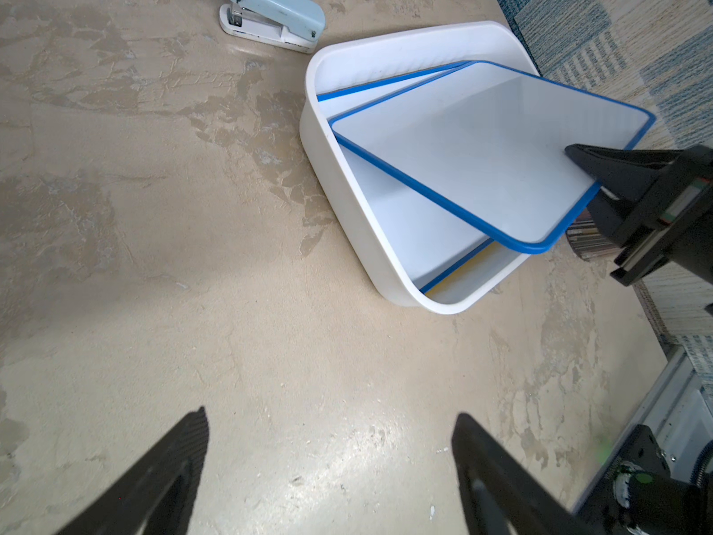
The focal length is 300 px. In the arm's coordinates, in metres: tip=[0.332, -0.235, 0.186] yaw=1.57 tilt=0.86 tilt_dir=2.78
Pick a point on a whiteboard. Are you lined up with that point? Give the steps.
Whiteboard: pixel (487, 153)
Spot straight below the gripper: (253, 390)
Gap right in the image ≈ 0.177 m
Gap up in the image ≈ 0.186 m
Image right, in the arm's axes = (cos(yaw), sin(yaw)) = (cos(1.57), sin(1.57)) = (0.001, 1.000)
Image up, in the arm's axes = (-sin(yaw), cos(yaw)) = (-1.000, 0.001)
Move = gap right × image right + gap up × image up = 0.177 × (0.001, 1.000) + 0.186 × (-1.000, 0.001) = (-0.186, 0.177) m
New position = tip + move = (0.332, -0.235) + (-0.186, 0.177) = (0.146, -0.058) m
Distance to move = √((-0.186)² + 0.177²) = 0.257 m
Lined up (within 0.02 m)? 0.257 ≥ 0.02, so no
